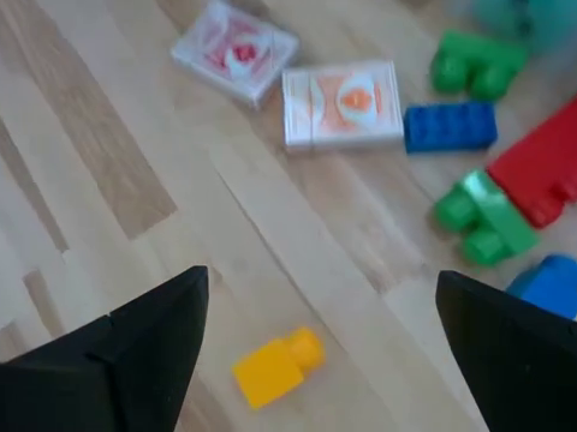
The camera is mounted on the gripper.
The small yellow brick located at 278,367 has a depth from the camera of 24.7 cm.
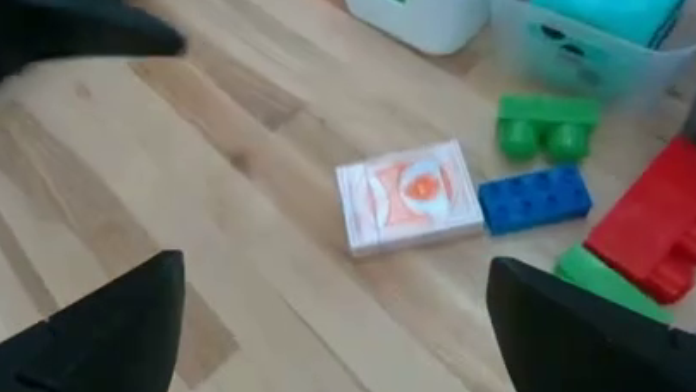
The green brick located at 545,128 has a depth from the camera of 40.3 cm.
